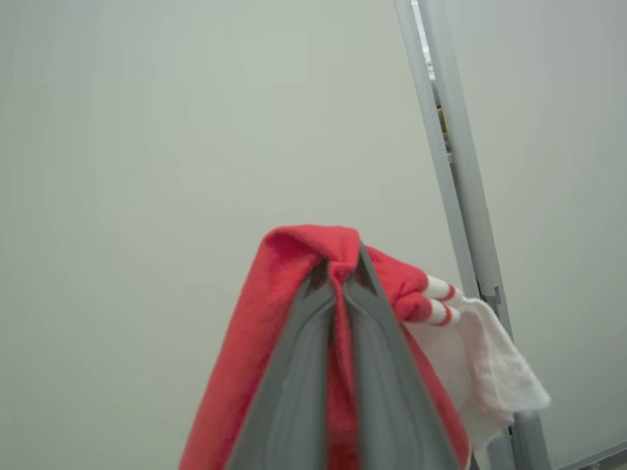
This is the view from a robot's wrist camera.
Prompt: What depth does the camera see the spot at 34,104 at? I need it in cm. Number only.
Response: 55.6

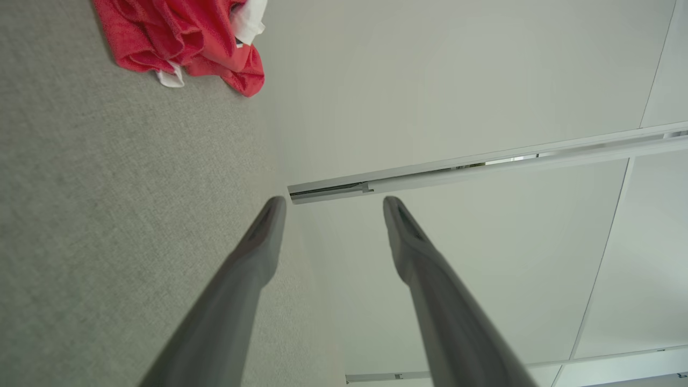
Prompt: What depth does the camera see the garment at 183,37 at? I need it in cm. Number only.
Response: 16.9

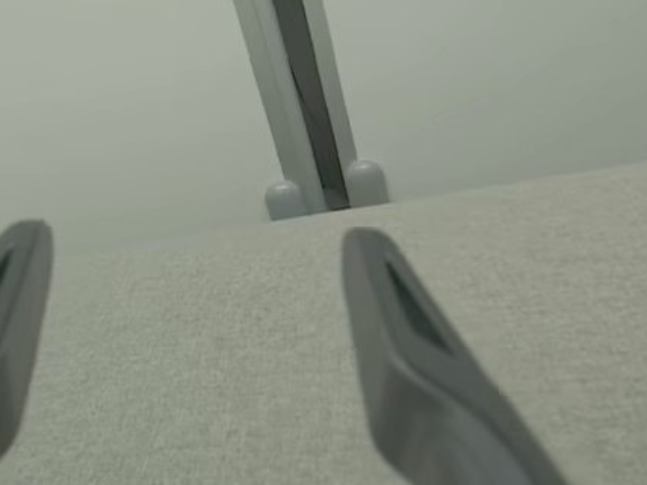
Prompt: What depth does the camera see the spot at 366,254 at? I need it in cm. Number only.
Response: 10.2

